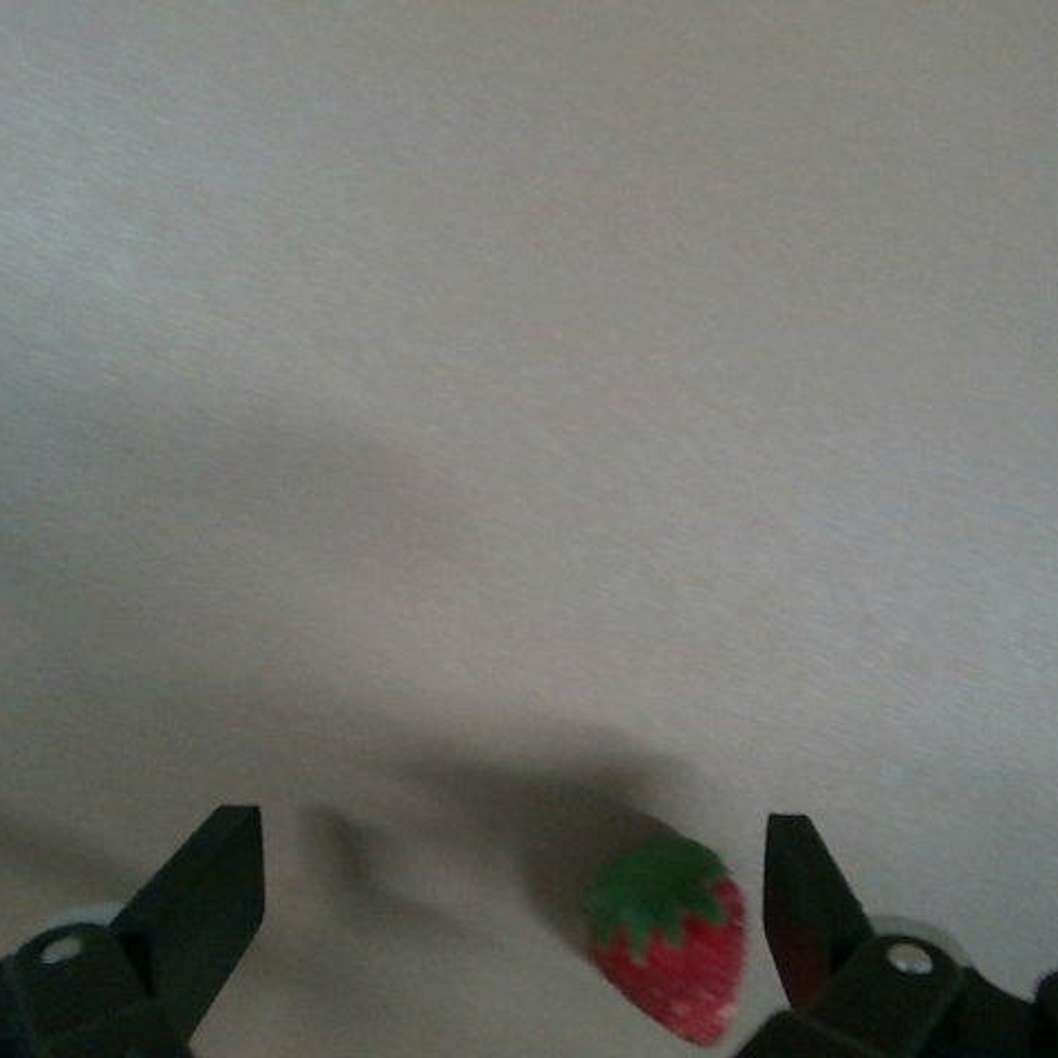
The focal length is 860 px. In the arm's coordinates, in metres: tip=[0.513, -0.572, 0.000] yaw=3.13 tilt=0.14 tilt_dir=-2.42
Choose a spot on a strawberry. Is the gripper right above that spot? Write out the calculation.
Strawberry: pixel (666, 902)
Where the gripper would land: (514, 851)
Offset right in the image ≈ 0.026 m
Offset up in the image ≈ -0.003 m
Image right, in the arm's axes = (cos(yaw), sin(yaw)) = (cos(3.13), sin(3.13)) = (-1.000, 0.012)
Image up, in the arm's axes = (-sin(yaw), cos(yaw)) = (-0.012, -1.000)
Move = offset right * image right + offset up * image up = 0.026 * (-1.000, 0.012) + (-0.003) * (-0.012, -1.000) = (-0.026, 0.003) m
Goal = tip + move = (0.513, -0.572) + (-0.026, 0.003) = (0.487, -0.569) m
Length of the move = sqrt((-0.026)^2 + 0.003^2) = 0.026 m
Lined up (within 0.02 m)? 0.026 >= 0.02, so no
